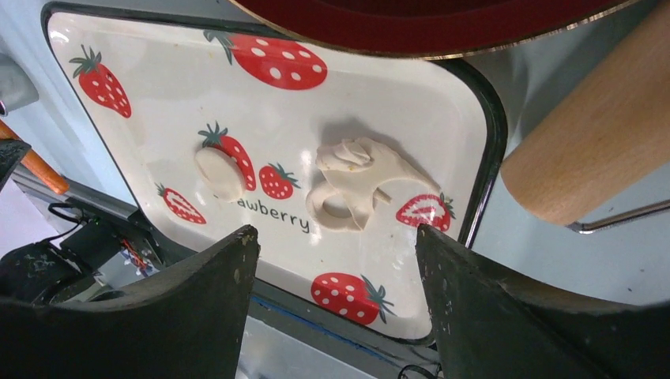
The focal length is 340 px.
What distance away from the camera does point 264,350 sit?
0.561 metres

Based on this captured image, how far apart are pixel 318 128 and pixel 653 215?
18.2 cm

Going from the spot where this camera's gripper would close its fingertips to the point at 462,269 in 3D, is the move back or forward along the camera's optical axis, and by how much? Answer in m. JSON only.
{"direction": "back", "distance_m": 0.055}

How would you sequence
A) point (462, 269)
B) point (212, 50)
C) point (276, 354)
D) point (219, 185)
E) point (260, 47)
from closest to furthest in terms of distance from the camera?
point (462, 269)
point (260, 47)
point (212, 50)
point (219, 185)
point (276, 354)

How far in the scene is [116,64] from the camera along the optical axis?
27.6 cm

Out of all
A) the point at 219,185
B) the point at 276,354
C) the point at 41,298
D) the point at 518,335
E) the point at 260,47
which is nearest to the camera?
the point at 518,335

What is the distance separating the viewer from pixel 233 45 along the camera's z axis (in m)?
0.209

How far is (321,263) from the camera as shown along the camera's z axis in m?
0.317

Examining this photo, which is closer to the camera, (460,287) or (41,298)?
(460,287)

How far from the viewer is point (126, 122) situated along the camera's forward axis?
1.070 ft

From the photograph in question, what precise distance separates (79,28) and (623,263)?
404mm

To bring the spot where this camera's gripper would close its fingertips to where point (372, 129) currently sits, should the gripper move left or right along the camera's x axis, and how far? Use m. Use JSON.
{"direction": "right", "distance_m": 0.021}

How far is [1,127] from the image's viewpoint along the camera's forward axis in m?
0.304

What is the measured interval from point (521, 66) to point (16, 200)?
888mm

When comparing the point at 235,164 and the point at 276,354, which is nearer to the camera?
the point at 235,164

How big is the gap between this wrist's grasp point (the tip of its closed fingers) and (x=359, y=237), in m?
0.121

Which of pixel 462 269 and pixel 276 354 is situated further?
pixel 276 354

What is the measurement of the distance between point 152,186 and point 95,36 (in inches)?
6.43

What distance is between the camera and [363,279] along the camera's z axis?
0.303 metres

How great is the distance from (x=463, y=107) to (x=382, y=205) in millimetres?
92

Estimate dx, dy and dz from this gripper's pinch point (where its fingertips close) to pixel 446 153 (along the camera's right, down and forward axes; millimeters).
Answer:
(61, -38, 40)

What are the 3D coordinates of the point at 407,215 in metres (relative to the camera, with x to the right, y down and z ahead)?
(0.047, 0.017, 0.231)

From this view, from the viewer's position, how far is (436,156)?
19.3 cm

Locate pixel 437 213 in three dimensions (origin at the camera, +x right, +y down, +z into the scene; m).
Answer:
(0.064, 0.015, 0.219)

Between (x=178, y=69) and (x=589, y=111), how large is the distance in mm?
251

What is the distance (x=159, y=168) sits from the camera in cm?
34.8

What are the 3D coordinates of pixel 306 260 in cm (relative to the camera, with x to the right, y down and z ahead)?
(-3.0, 6.7, 32.8)
